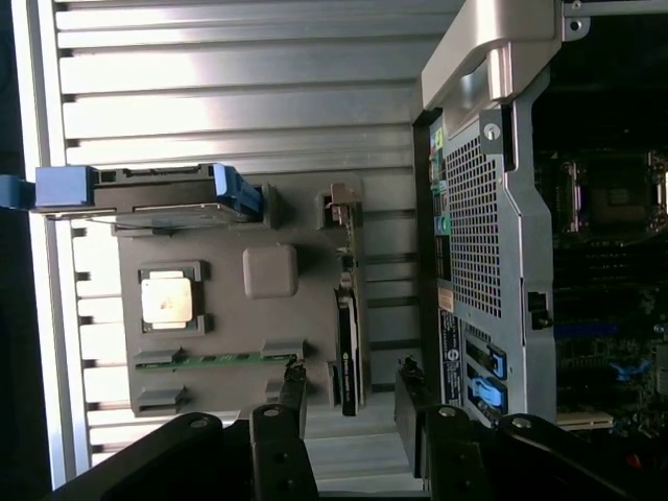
### What's the camera depth reading for the spot at pixel [205, 306] in metres? Leave out the unit.
0.36

### How far is it from the spot at pixel [204, 293] over to the spot at pixel [456, 225] in metres? Leave out the unit.
0.22

### What is the distance between the camera and the spot at pixel [456, 225] in metres? Leave out the unit.
0.30

### checking depth order, the spot at pixel [182, 374] or the spot at pixel [269, 472] nearer the camera?
spot at pixel [269, 472]

### Is it more than 0.3 meters from the camera to the spot at pixel [209, 118]?
yes

### Depth of the spot at pixel [175, 330] from the viewer in metres? Leave out the unit.
0.35

